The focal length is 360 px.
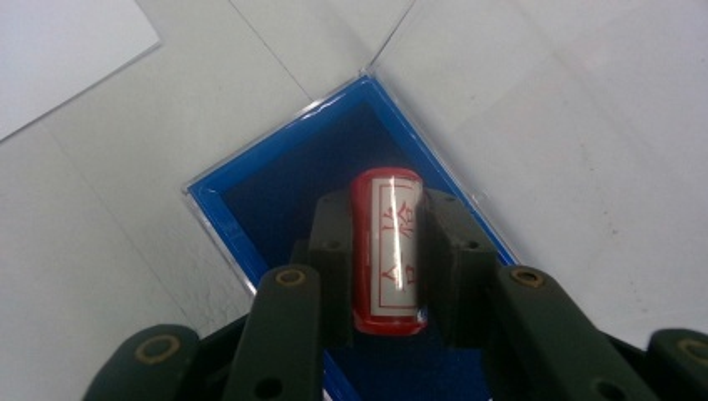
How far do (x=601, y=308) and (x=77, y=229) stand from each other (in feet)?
0.71

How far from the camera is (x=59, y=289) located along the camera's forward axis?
133mm

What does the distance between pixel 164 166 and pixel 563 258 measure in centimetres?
17.3

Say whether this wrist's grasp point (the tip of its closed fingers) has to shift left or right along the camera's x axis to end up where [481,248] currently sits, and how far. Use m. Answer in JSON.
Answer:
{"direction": "right", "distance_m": 0.017}

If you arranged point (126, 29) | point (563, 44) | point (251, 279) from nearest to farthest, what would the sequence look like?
point (251, 279) → point (126, 29) → point (563, 44)

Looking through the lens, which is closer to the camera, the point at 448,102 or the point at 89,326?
the point at 89,326

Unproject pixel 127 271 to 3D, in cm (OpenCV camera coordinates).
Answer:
(-8.6, 2.7, 13.7)

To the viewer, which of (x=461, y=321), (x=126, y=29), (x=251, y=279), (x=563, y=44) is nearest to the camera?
(x=461, y=321)

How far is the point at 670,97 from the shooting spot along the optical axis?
0.18m

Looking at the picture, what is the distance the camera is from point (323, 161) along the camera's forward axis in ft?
0.45

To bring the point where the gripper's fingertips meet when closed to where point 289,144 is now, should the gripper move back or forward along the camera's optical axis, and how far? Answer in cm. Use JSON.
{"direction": "forward", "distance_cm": 2.4}

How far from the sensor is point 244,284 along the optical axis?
0.463 feet

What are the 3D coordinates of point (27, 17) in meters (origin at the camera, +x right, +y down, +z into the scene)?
(-0.134, -0.075, 0.149)

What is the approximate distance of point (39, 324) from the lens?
0.13 m

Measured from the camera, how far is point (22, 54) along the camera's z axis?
5.76 inches

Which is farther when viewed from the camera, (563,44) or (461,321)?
(563,44)

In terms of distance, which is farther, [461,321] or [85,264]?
[85,264]

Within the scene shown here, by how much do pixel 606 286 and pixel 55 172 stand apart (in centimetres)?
23.3

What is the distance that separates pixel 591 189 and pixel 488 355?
12.8 cm

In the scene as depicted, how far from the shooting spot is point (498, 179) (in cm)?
16.1

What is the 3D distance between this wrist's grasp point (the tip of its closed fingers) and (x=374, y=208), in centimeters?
2.2

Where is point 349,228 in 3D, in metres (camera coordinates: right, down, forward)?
(-0.001, 0.007, 0.085)

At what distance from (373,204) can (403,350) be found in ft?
0.21

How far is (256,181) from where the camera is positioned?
0.13m

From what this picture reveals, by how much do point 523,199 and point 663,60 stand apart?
110 mm

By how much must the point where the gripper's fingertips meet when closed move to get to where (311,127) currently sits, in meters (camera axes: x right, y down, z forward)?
(-0.025, -0.034, 0.026)

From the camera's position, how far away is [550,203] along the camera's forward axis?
16.1 cm
